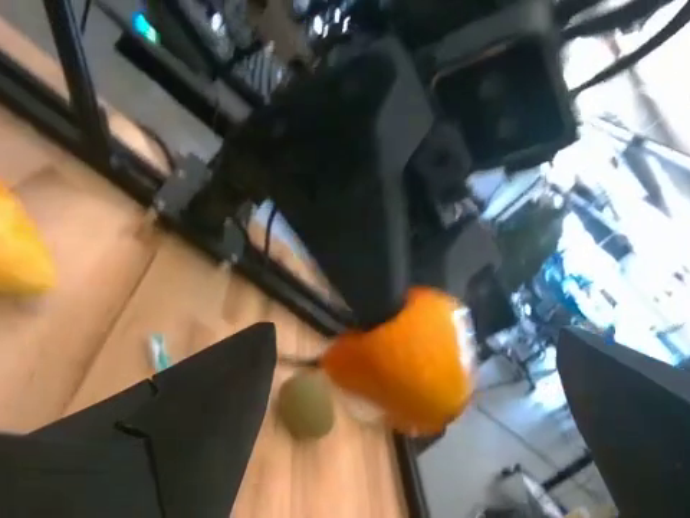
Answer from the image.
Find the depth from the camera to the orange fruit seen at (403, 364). about 0.095 m
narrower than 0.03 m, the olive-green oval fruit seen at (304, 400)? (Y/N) N
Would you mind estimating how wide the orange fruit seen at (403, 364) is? about 0.024 m
